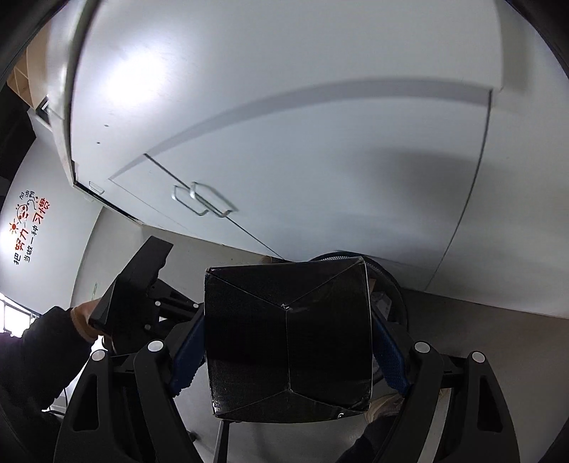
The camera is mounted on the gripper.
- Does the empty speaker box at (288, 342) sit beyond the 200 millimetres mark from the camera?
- no
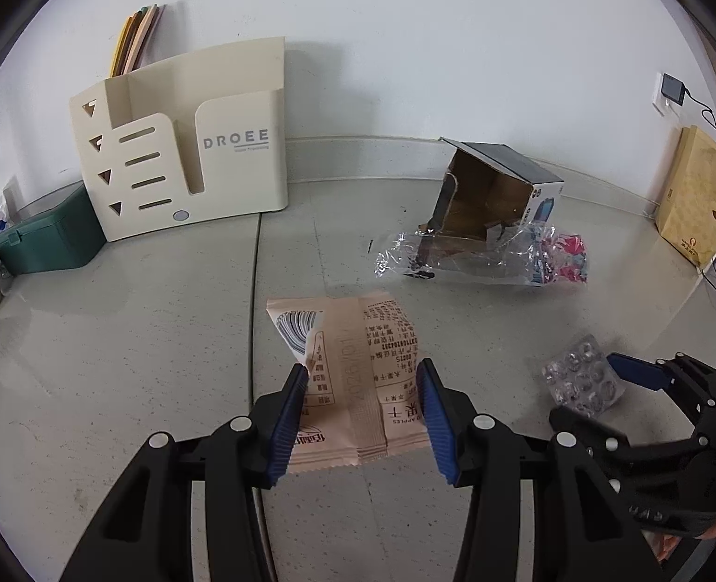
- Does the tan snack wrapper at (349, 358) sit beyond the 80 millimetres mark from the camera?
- yes
